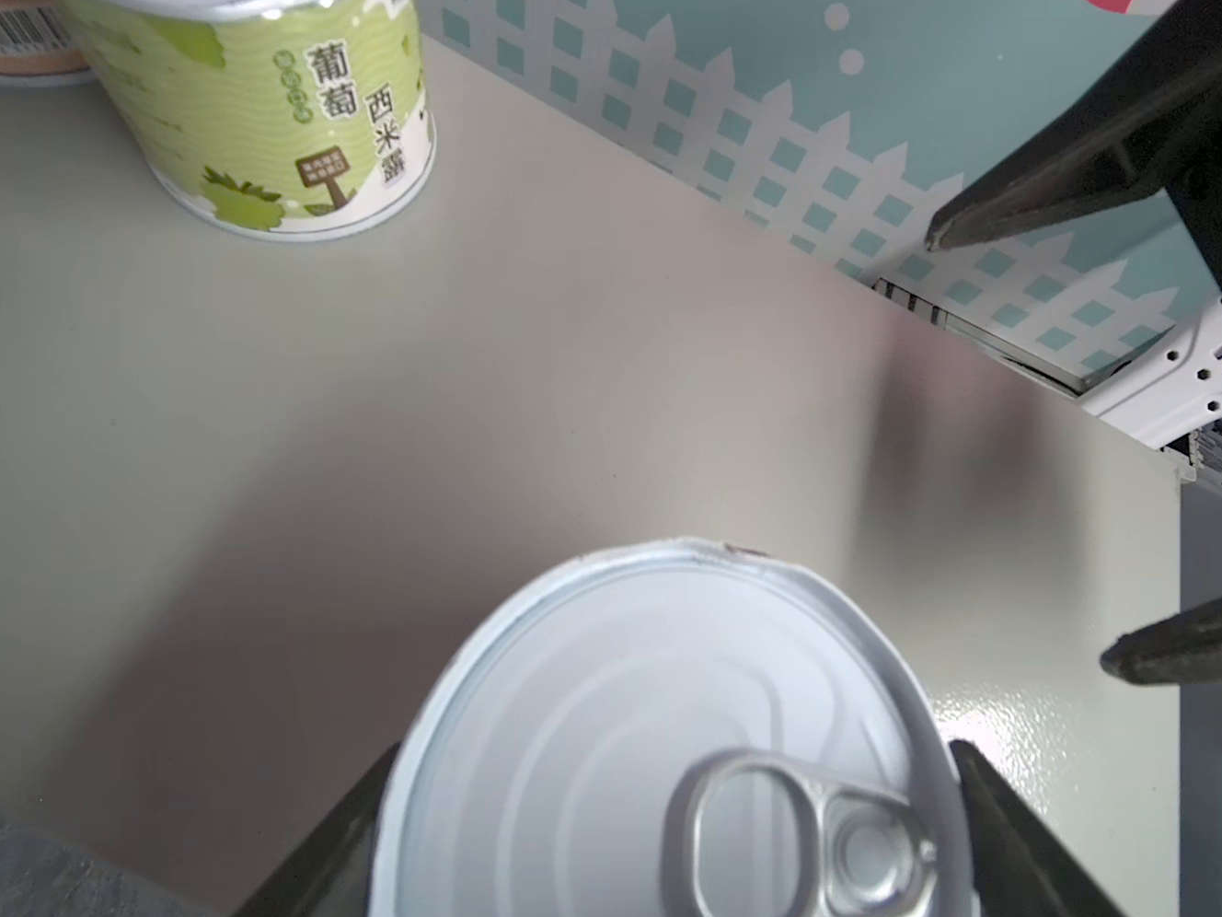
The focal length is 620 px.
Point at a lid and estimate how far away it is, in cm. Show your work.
Pixel: (672, 806)
Edge pixels: (394, 771), (954, 771)
Span in the image = 954 - 394 = 560 px
Actual span ~ 6.9 cm
Depth = focal length * actual span / span in the image = 620 * 6.9 / 560 = 7.6 cm
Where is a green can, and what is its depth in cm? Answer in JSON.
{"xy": [242, 13], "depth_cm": 11.7}
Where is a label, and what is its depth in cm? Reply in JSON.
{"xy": [273, 112], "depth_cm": 13.5}
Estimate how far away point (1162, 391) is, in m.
0.39
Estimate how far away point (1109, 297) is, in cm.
63.3
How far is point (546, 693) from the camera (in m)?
0.08
